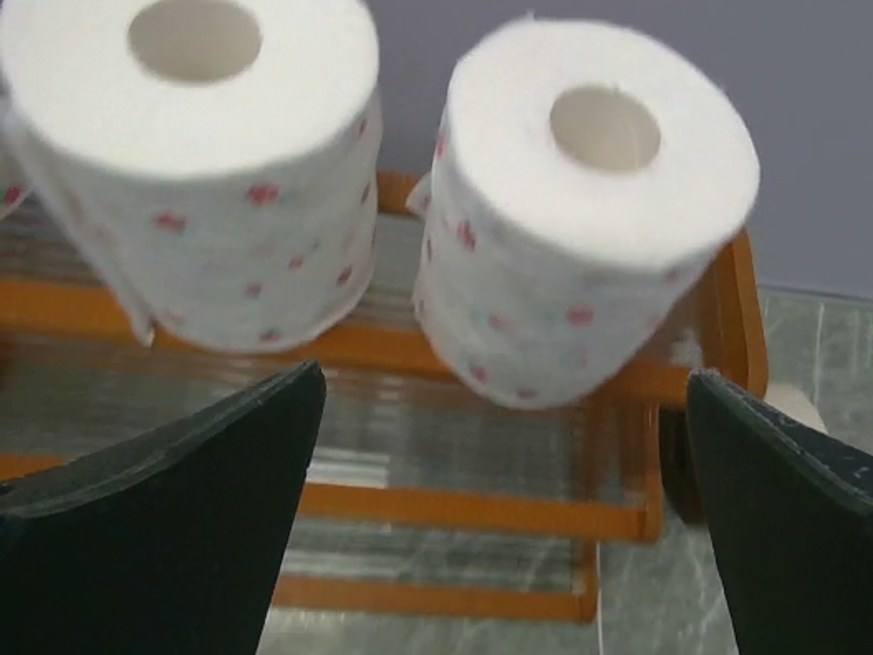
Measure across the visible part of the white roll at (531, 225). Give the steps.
True size: about 15.0 cm
Endpoints: (432, 344), (677, 53)
Size in pixels = sqrt((677 - 432)^2 + (344 - 53)^2) = 380 px
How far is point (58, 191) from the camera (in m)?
0.189
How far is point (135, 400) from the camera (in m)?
0.526
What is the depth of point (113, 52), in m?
0.184
